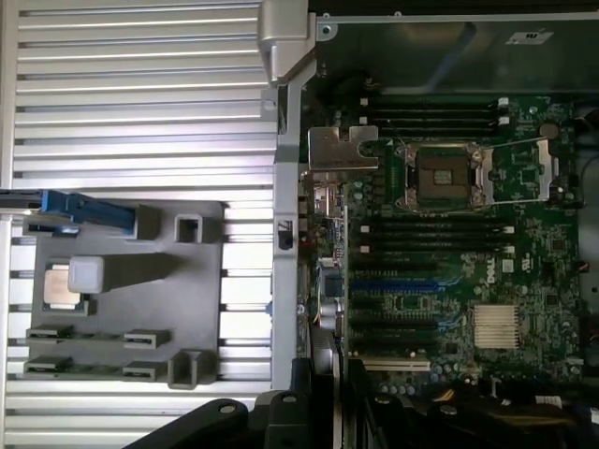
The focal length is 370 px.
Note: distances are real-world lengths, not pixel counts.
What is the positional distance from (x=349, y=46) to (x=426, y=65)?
8.9 centimetres

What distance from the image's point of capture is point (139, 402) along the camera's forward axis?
1.373 ft

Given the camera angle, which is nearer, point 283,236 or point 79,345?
point 283,236

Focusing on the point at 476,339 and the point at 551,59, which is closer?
the point at 551,59

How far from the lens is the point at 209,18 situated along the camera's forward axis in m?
0.44

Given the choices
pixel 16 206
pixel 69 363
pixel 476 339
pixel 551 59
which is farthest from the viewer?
pixel 69 363

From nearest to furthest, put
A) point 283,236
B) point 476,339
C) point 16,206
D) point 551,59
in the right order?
point 283,236, point 16,206, point 551,59, point 476,339

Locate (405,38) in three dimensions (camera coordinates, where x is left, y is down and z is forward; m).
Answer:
(-0.084, -0.149, 0.287)

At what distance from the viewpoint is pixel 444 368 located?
38.5cm

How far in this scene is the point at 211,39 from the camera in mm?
440

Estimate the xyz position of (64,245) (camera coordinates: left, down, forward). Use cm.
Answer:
(27.5, 1.9, 42.7)

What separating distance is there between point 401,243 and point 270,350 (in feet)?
0.62

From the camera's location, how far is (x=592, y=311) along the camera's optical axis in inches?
15.05

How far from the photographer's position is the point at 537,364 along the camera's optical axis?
0.38m

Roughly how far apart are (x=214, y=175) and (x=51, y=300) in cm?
23.1

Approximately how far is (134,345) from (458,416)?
38.1 cm

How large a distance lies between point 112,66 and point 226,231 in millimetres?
247

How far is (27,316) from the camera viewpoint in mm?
430

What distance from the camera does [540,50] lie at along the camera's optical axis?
311 millimetres

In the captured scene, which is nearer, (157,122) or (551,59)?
(551,59)

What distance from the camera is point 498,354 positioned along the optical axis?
0.38 meters

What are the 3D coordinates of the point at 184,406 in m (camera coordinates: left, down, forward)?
(0.130, 0.202, 0.416)

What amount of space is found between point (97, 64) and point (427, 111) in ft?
1.29
